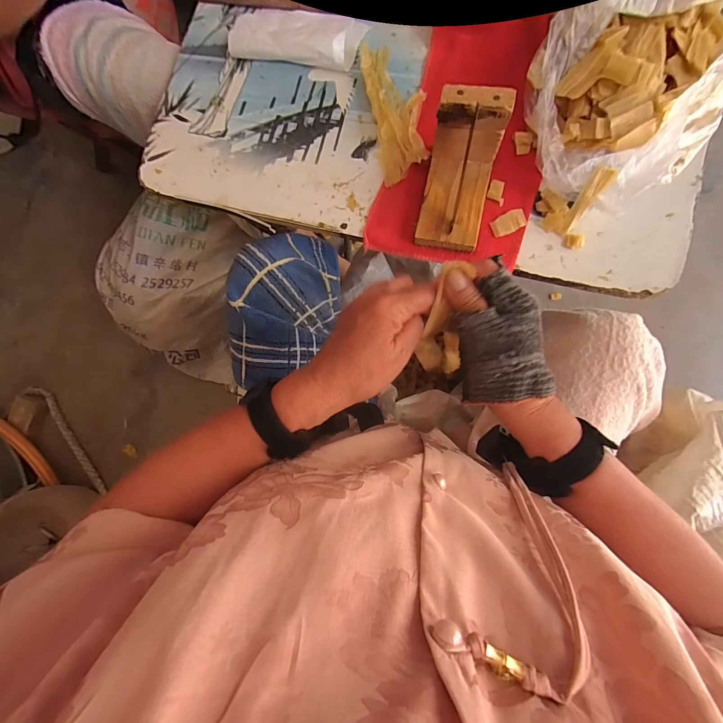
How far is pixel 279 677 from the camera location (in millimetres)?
127

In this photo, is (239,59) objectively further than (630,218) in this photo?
Yes

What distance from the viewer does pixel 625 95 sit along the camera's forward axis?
0.298 m

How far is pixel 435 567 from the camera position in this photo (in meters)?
0.175

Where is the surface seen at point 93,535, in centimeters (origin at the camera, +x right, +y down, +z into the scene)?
(-17.9, 11.6, 22.8)

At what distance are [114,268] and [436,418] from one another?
716 millimetres

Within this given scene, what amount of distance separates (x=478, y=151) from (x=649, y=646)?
36.7 centimetres

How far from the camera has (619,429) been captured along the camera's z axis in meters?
0.354

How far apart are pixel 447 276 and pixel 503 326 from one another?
0.055m

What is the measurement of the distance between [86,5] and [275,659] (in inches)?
30.77

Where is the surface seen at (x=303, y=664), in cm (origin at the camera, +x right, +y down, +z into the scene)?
(-2.3, 11.7, 13.2)

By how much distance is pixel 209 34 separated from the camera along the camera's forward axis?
424 mm

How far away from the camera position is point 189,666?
0.121 meters

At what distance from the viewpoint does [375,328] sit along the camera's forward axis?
0.826ft

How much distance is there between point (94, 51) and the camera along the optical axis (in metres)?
0.462

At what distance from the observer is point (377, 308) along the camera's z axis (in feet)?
0.826

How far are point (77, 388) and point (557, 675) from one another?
116.6cm

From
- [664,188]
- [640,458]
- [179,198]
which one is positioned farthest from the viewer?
[640,458]

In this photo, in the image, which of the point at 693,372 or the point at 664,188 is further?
the point at 693,372

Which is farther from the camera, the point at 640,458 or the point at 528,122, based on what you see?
the point at 640,458

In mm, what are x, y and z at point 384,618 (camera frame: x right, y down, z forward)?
(10, 114, 151)

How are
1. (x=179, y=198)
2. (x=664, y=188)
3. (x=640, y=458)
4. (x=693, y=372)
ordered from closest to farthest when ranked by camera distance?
(x=664, y=188) < (x=179, y=198) < (x=640, y=458) < (x=693, y=372)

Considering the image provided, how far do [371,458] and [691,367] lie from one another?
855 mm
